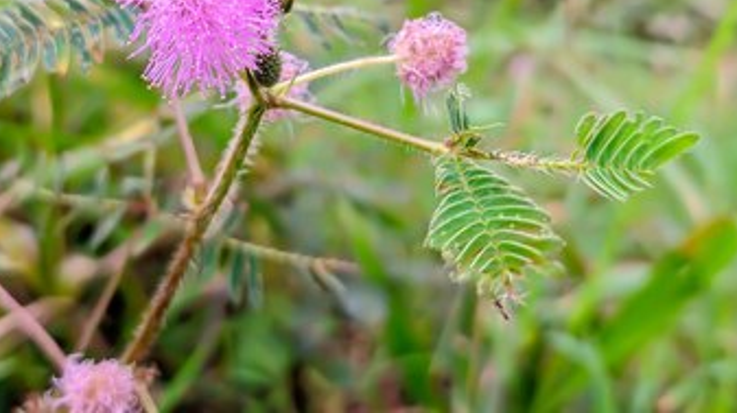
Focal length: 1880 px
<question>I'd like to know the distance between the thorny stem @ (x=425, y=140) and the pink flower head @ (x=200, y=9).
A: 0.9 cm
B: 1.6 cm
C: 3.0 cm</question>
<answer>C</answer>
